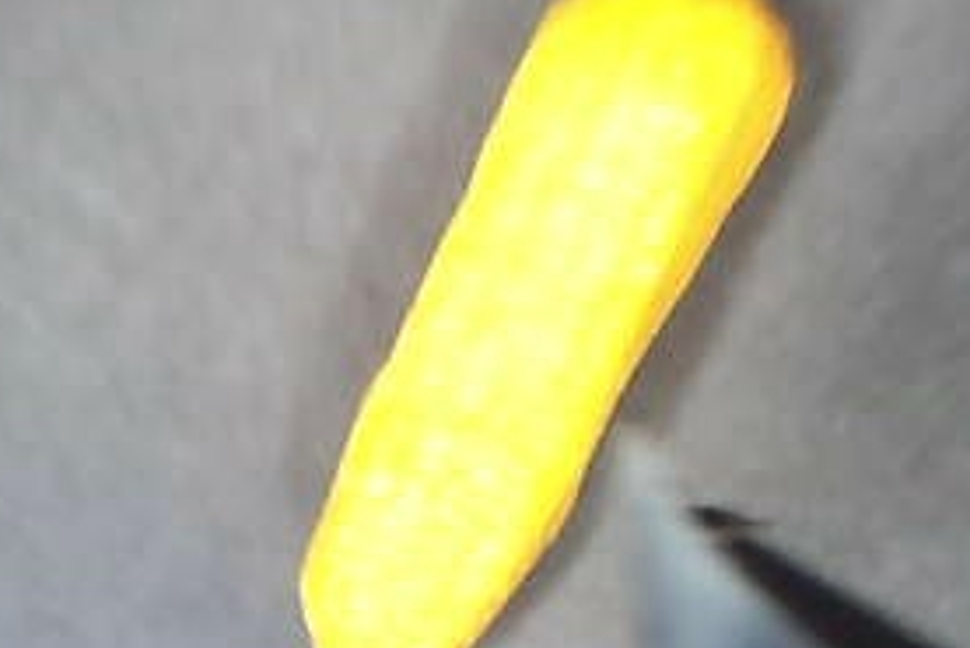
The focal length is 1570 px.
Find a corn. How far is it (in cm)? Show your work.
Position in the image: (642, 103)
Endpoints: (429, 272), (628, 381)
Size in pixels = sqrt((628 - 429)^2 + (381 - 272)^2) = 227 px
Actual size: about 3.7 cm
Distance = focal length * actual size / size in pixels = 1570 * 3.7 / 227 = 25.6 cm
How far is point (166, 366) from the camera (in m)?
0.297
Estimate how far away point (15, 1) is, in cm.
31.0
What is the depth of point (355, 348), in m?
0.290
